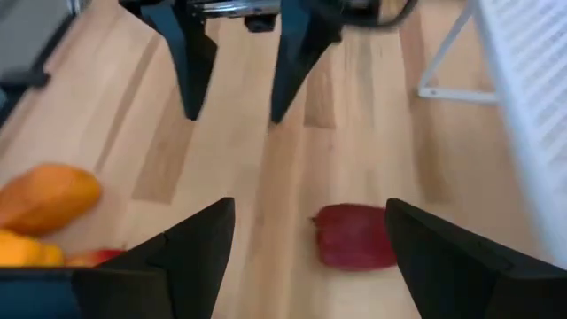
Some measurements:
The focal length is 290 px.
the larger yellow fruit seen at (x=54, y=193) horizontal side vs hand:
left
L/R offset from the gripper to the red fruit seen at (x=353, y=242) (centimeters):
right 4.5
vertical error from the gripper's centerline to the red fruit seen at (x=353, y=242), wrist view (centimeters):
down 8.7
the larger yellow fruit seen at (x=54, y=193) axial distance ahead of gripper (centimeters):
13.5
